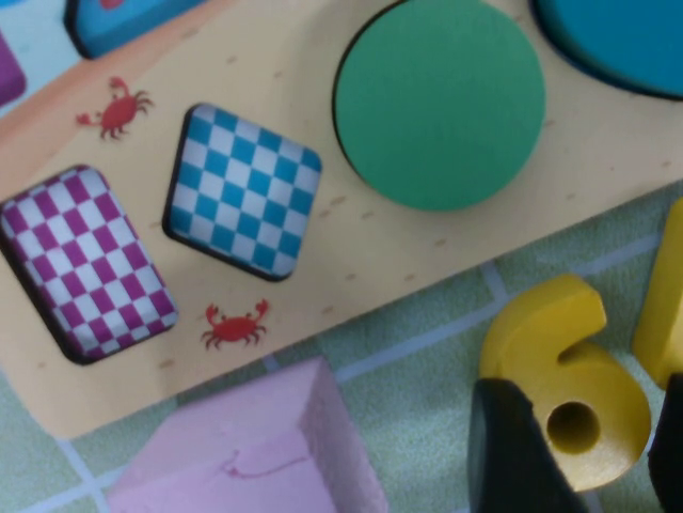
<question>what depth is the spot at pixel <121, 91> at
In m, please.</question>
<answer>That's 0.111 m.</answer>
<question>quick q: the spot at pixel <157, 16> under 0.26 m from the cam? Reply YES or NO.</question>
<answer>YES</answer>
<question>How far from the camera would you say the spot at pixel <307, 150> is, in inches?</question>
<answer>Depth: 4.6 in.</answer>
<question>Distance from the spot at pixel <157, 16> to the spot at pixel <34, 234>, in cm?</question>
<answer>Around 4.7 cm, point to point.</answer>
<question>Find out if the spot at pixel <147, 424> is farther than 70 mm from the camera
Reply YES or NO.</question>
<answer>YES</answer>
